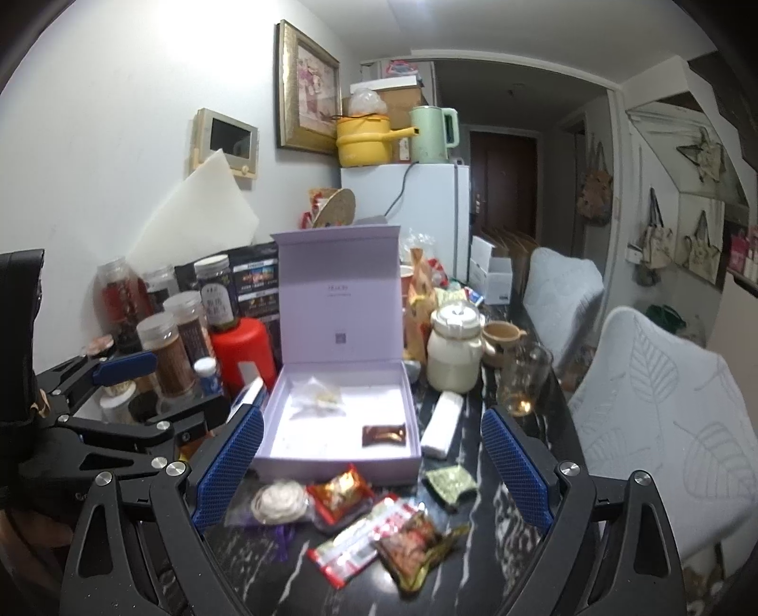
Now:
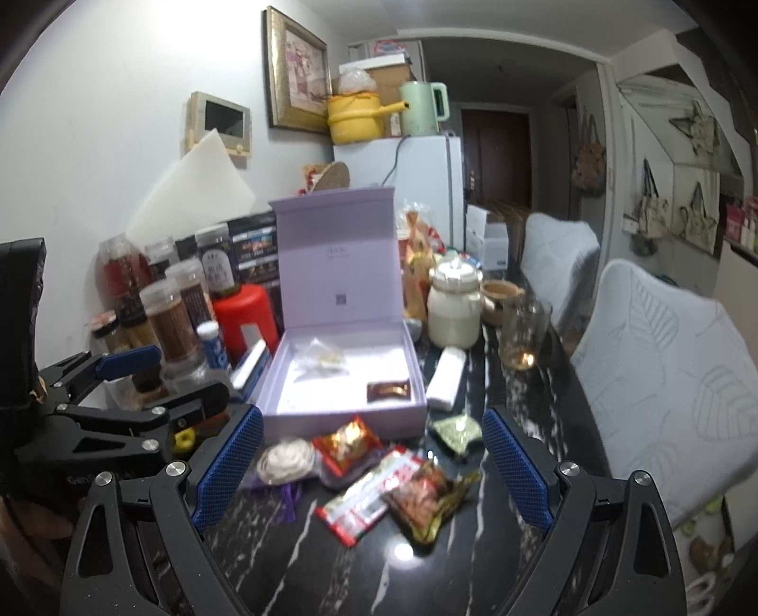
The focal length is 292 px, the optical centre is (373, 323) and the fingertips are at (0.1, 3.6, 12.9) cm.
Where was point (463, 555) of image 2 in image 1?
[447, 601]
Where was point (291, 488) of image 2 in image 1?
[283, 529]
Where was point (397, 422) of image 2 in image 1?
[391, 471]
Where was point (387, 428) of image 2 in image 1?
[380, 476]
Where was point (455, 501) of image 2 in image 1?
[443, 551]
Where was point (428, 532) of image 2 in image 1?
[414, 581]
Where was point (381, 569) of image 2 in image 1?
[368, 610]
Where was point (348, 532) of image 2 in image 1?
[338, 575]
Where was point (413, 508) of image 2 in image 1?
[402, 558]
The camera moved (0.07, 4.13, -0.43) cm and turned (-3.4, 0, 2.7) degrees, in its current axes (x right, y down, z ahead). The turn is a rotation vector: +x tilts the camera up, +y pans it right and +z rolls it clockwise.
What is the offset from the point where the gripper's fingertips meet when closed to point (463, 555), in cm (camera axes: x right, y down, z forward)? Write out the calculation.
In image 1: (447, 601)
Lens distortion: too large to triangulate
Depth by eye ≈ 21.2 cm
Right of the camera ≈ 9.0 cm
Down from the camera ≈ 23.1 cm
Offset = (right, down, depth) - fingertips = (9.0, 23.1, 21.2) - (0.1, 3.6, 12.9) = (8.9, 19.5, 8.3) cm
Between the fingers? no
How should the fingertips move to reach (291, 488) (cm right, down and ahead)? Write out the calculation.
In image 1: (283, 529)
Lens distortion: too large to triangulate
Depth by eye ≈ 29.3 cm
Right of the camera ≈ -9.6 cm
Down from the camera ≈ 19.3 cm
Offset = (right, down, depth) - fingertips = (-9.6, 19.3, 29.3) - (0.1, 3.6, 12.9) = (-9.7, 15.7, 16.4) cm
Between the fingers? no
